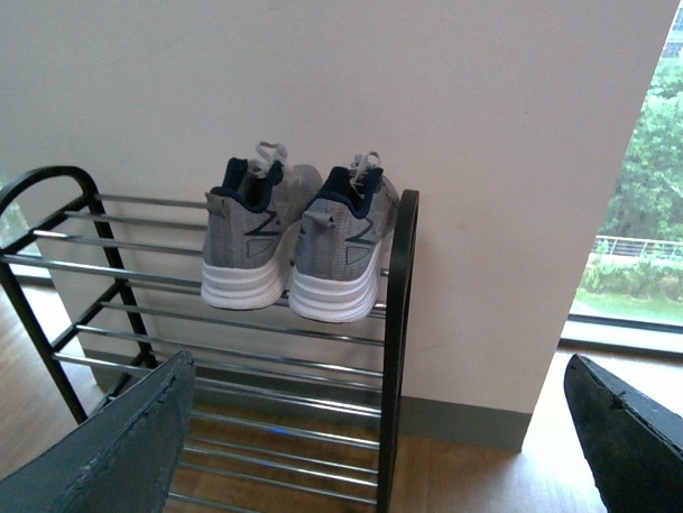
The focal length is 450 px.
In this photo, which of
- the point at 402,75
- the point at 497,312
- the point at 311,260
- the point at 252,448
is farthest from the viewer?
the point at 252,448

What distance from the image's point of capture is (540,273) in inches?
24.70

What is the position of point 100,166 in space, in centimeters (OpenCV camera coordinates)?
(-35.4, -13.2, 65.7)

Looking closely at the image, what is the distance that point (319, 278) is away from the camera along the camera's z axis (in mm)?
374

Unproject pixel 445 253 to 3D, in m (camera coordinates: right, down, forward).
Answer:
(0.147, -0.005, 0.631)

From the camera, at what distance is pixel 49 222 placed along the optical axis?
59.0 centimetres

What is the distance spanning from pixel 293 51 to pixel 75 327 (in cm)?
50.2

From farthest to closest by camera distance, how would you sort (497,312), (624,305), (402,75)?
(624,305), (497,312), (402,75)

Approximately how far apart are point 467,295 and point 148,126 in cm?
51.1

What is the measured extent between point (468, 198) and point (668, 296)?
0.812 meters

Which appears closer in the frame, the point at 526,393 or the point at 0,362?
the point at 526,393

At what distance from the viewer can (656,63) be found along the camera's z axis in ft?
1.539

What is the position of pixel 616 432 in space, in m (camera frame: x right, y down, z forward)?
(0.051, 0.033, 0.082)

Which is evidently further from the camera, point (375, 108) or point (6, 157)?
point (6, 157)

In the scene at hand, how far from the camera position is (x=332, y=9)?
493mm

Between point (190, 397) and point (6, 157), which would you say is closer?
point (190, 397)

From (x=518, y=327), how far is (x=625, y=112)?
1.085 feet

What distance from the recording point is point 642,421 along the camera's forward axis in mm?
76

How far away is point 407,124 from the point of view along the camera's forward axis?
54.5cm

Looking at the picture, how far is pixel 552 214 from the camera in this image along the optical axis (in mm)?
579

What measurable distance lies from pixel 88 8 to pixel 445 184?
0.488 meters

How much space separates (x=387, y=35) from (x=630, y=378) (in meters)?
0.957

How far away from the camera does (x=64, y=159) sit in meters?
0.662
